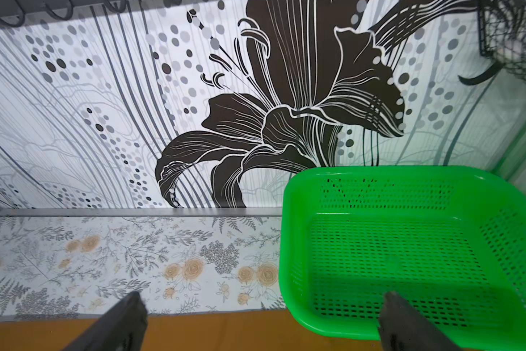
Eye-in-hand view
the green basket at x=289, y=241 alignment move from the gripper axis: right by 4.1 cm, down by 18.0 cm
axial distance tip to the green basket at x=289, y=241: 22.9 cm
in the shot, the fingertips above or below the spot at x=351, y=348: above
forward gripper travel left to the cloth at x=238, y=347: 15.7 cm
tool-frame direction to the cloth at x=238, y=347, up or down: down
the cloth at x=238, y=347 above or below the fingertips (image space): below
